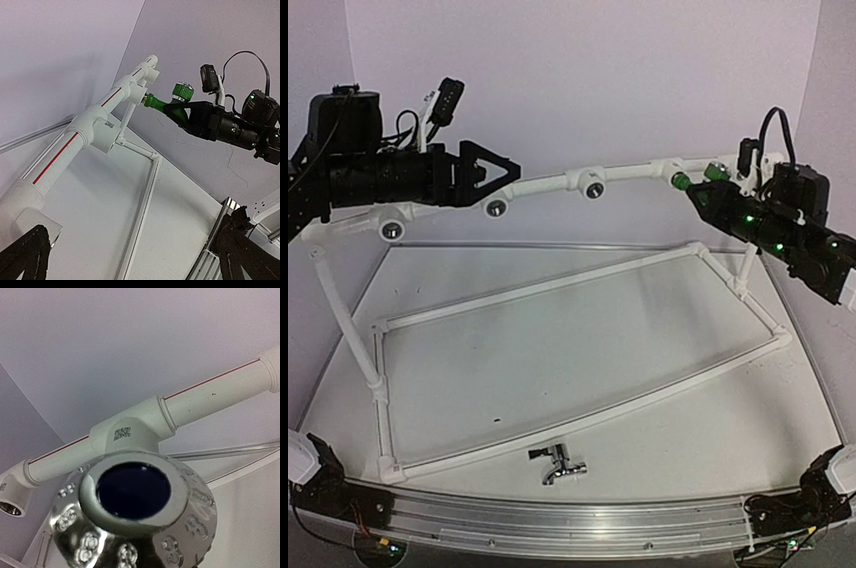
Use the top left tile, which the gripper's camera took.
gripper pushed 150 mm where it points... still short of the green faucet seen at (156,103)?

yes

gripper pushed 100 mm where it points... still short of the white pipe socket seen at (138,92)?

yes

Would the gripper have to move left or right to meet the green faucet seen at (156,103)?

That's right.

